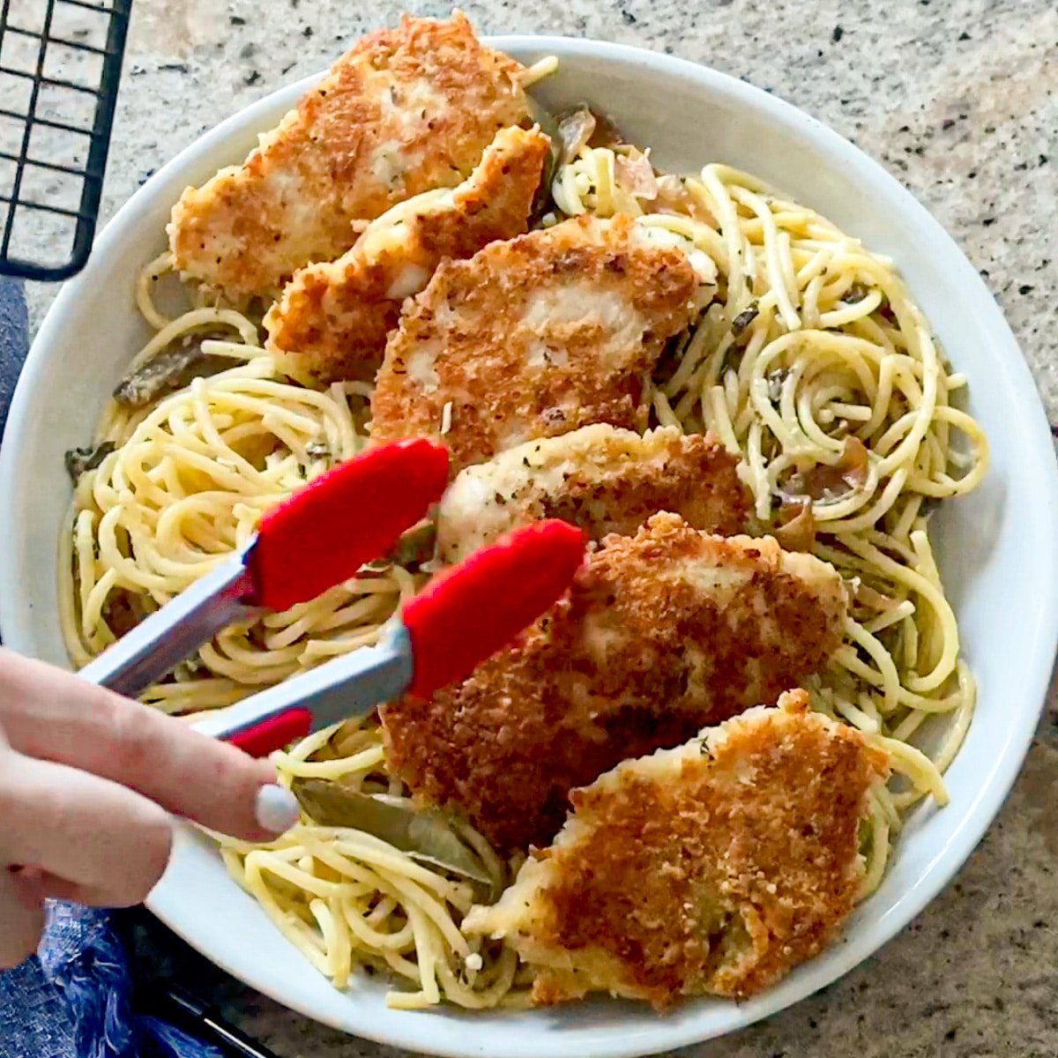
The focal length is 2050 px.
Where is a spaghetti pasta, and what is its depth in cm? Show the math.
Location: (734, 377)
Opposite edges: (80, 663), (963, 384)
Span in the image = sqrt((963 - 80)**2 + (663 - 384)**2) = 926 px
Real span ~ 28.6 cm
Distance from the camera = focal length * real span / span in the image = 2050 * 28.6 / 926 = 63.3 cm
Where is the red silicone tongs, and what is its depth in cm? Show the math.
Location: (337, 556)
Opposite edges: (83, 675), (577, 531)
Span in the image = sqrt((577 - 83)**2 + (675 - 531)**2) = 515 px
Real span ~ 13.2 cm
Distance from the camera = focal length * real span / span in the image = 2050 * 13.2 / 515 = 52.5 cm
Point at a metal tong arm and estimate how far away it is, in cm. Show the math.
Location: (328, 689)
Opposite edges: (197, 730), (413, 660)
Span in the image = sqrt((413 - 197)**2 + (730 - 660)**2) = 227 px
Real span ~ 5.7 cm
Distance from the camera = focal length * real span / span in the image = 2050 * 5.7 / 227 = 51.5 cm
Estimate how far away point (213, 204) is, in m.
0.63
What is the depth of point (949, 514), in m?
0.64
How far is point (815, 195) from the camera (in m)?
0.67
